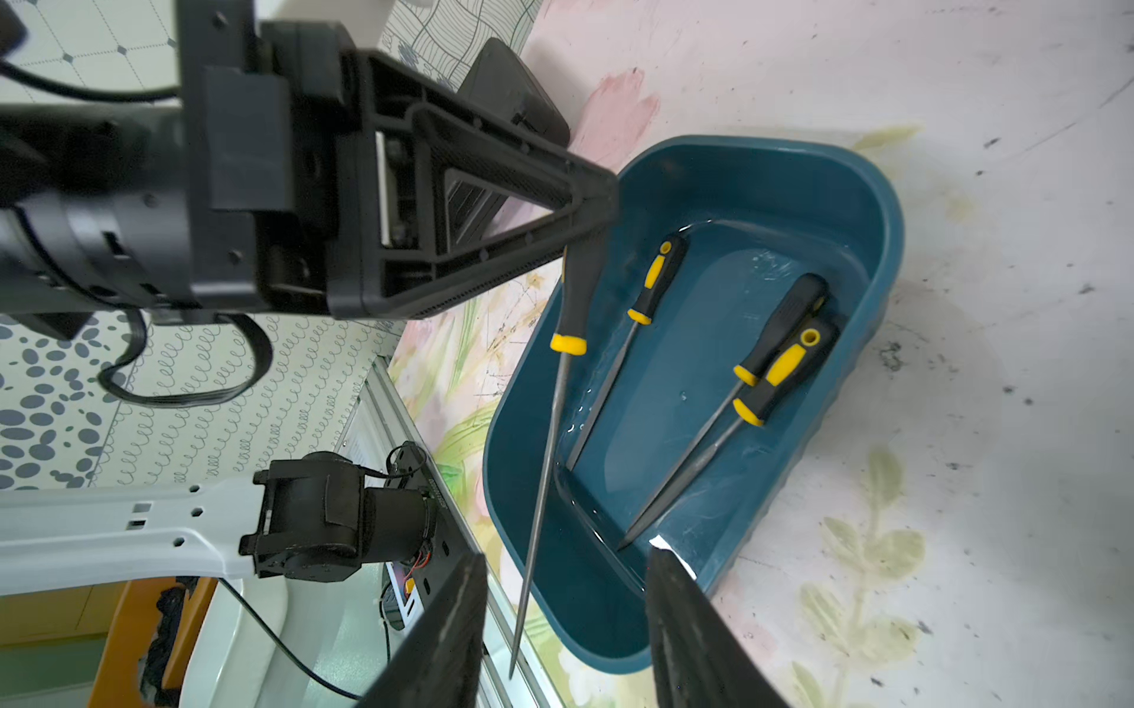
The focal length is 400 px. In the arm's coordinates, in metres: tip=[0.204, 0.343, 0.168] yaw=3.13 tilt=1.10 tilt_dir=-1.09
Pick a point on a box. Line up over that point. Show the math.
Box: pixel (859, 203)
Spot straight below the gripper: (718, 564)
Gap right in the image ≈ 0.077 m
Gap up in the image ≈ 0.130 m
Image right, in the arm's axes = (cos(yaw), sin(yaw)) = (cos(3.13), sin(3.13)) = (-1.000, 0.012)
Image up, in the arm's axes = (-sin(yaw), cos(yaw)) = (-0.012, -1.000)
Move = gap right × image right + gap up × image up = 0.077 × (-1.000, 0.012) + 0.130 × (-0.012, -1.000) = (-0.079, -0.129) m
New position = tip + move = (0.204, 0.343) + (-0.079, -0.129) = (0.125, 0.214) m
Distance to move = √((-0.079)² + (-0.129)²) = 0.151 m
Lined up before moving (within 0.02 m)? 0.151 ≥ 0.02, so no
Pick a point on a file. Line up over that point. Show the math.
File: pixel (567, 307)
Spot straight below the gripper: (718, 564)
Gap right in the image ≈ -0.008 m
Gap up in the image ≈ 0.076 m
Image right, in the arm's axes = (cos(yaw), sin(yaw)) = (cos(3.13), sin(3.13)) = (-1.000, 0.012)
Image up, in the arm's axes = (-sin(yaw), cos(yaw)) = (-0.012, -1.000)
Move = gap right × image right + gap up × image up = -0.008 × (-1.000, 0.012) + 0.076 × (-0.012, -1.000) = (0.007, -0.076) m
New position = tip + move = (0.204, 0.343) + (0.007, -0.076) = (0.211, 0.267) m
Distance to move = √(0.007² + (-0.076)²) = 0.076 m
Lined up before moving (within 0.02 m)? 0.076 ≥ 0.02, so no
